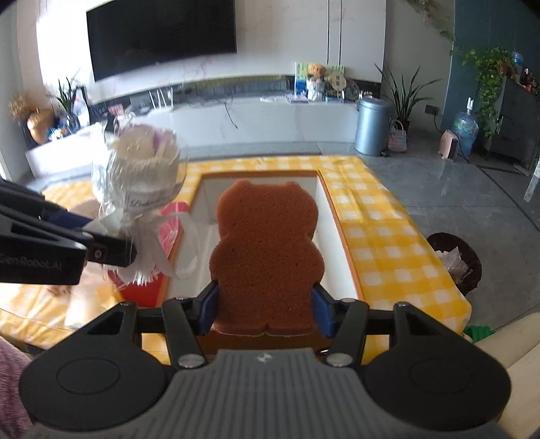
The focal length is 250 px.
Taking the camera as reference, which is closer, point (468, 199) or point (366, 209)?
point (366, 209)

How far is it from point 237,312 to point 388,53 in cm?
222.9

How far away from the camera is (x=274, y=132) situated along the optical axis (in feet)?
5.677

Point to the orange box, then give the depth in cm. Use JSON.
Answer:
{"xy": [340, 233], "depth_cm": 31.4}

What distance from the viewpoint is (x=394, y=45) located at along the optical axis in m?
1.454

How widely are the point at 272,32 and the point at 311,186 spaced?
1.656 metres

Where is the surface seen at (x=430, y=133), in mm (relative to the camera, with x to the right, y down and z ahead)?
(1594, -915, 1967)

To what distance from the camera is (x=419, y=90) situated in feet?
5.340

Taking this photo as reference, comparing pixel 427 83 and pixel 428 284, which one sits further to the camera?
pixel 427 83

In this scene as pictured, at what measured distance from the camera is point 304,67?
63.15 inches

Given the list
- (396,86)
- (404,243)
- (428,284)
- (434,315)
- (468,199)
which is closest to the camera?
(434,315)

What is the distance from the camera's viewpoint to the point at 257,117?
165.7cm

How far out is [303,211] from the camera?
0.135m

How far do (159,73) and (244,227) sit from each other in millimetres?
2038

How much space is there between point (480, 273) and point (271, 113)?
1.562 metres

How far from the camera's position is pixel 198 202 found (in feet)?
1.315

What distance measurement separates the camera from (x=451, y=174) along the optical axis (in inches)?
58.60

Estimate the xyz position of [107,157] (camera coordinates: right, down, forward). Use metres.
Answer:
(-0.086, -0.038, 0.114)

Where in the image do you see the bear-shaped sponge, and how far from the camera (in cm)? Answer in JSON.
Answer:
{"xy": [267, 257], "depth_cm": 13.0}
